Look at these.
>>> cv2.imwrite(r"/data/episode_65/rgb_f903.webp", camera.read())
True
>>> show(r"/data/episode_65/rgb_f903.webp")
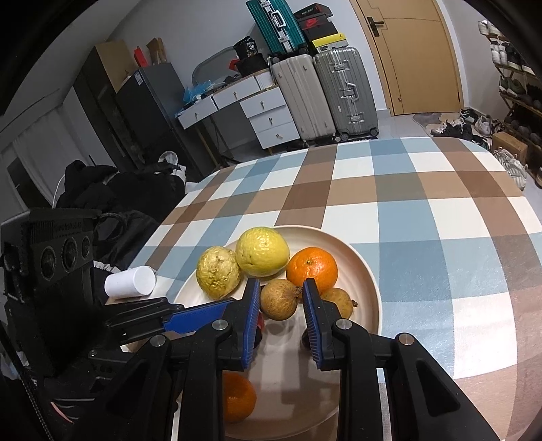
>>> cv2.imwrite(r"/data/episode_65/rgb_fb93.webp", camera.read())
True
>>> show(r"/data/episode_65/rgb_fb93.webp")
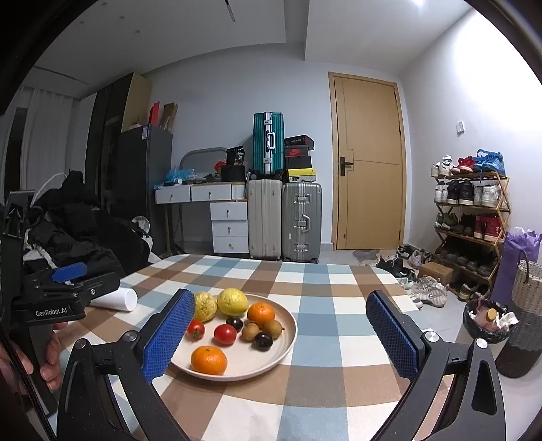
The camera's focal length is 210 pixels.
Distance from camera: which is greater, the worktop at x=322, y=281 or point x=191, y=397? Farther: the worktop at x=322, y=281
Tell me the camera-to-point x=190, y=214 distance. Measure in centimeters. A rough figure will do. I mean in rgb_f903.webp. 43 cm, roughly.
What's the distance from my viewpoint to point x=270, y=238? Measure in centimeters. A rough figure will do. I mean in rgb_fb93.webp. Approximately 199 cm.
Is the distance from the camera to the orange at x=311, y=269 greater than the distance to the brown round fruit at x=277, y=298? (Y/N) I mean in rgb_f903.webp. Y
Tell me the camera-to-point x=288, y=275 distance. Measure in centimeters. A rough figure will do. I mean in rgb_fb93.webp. That's 54 cm.
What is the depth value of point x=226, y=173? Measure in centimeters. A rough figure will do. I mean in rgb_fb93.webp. It's 197 cm away.
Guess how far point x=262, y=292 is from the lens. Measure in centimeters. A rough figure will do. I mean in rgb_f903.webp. 13 cm.
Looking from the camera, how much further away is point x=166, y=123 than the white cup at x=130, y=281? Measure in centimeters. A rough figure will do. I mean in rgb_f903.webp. The gap is 138 cm.
